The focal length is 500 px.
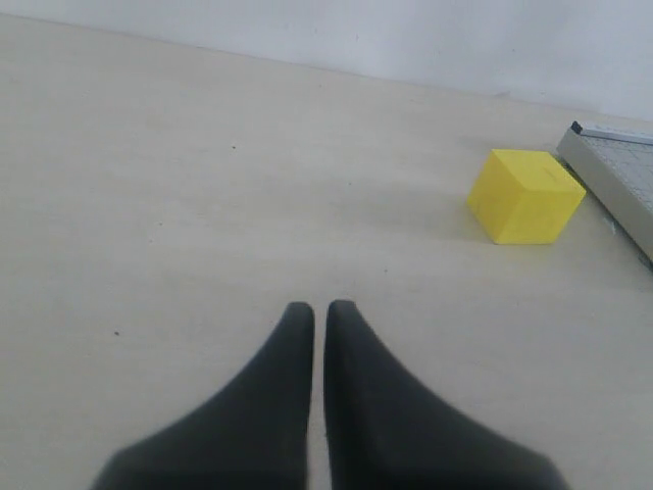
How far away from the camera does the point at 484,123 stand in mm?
642

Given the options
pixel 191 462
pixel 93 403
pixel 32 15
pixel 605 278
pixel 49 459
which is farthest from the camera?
pixel 32 15

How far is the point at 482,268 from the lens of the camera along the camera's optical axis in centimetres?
40.8

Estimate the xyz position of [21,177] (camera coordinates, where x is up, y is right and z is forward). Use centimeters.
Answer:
(3.4, -22.9, 38.5)

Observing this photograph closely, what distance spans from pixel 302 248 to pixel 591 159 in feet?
1.159

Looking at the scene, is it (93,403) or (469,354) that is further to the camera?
(469,354)

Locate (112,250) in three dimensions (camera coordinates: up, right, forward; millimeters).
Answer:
(-19, -144, 344)

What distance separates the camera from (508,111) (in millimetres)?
686

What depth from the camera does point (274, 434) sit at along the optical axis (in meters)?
0.062

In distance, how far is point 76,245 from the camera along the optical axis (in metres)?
0.342

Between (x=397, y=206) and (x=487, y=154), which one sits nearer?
(x=397, y=206)

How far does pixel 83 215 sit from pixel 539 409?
33.3cm

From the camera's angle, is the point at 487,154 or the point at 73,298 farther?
the point at 487,154

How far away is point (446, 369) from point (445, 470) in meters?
0.285

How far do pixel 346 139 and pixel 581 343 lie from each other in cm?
29.4

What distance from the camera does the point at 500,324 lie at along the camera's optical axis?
14.29 inches

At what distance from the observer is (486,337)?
1.150ft

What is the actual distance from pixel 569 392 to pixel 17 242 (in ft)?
1.221

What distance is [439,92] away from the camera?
27.31 inches

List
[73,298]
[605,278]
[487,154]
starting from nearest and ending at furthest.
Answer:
[73,298] → [605,278] → [487,154]

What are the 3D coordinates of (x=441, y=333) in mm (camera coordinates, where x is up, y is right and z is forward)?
(-76, 80, 345)

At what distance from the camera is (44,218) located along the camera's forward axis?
0.355m

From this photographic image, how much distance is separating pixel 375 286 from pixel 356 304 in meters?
0.026
